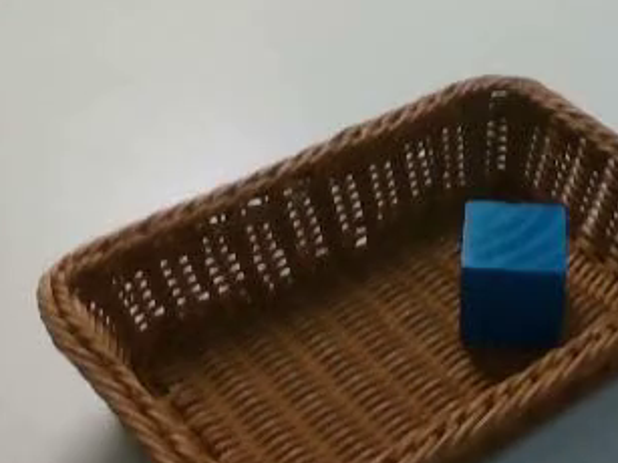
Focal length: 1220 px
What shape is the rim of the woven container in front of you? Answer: Rectangular with rounded corners
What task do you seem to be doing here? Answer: Probably moving a block into or out of a basket
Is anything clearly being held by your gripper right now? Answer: No, nothing that can be seen
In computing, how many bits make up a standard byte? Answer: Eight
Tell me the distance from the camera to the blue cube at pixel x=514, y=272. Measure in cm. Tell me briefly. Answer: 56.4 cm, roughly.
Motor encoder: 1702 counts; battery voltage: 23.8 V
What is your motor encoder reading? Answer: 1702 counts
